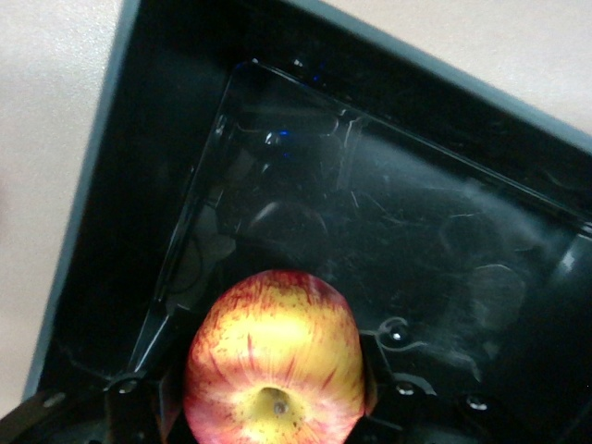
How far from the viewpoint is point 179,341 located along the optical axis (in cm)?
14.7

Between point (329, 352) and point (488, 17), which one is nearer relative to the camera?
point (329, 352)

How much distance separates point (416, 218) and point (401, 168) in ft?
0.101

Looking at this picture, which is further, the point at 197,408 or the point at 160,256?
the point at 160,256

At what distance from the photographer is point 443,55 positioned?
0.182 meters

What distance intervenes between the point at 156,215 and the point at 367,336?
11.1 centimetres

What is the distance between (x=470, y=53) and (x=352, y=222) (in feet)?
0.349

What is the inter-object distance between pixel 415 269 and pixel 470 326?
0.056 meters

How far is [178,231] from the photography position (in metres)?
0.207

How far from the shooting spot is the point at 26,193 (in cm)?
20.4

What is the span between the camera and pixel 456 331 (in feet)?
0.752

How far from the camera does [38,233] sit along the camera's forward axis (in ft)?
0.693

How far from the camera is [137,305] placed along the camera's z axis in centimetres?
19.3

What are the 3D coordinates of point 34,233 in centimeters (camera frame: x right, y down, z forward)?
(-15.7, 0.5, 21.1)

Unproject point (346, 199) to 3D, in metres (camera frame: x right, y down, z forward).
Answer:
(0.027, -0.015, 0.203)

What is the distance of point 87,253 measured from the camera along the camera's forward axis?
0.373 feet

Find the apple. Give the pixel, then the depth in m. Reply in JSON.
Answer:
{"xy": [273, 365], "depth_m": 0.122}

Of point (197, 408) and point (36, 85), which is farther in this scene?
point (36, 85)
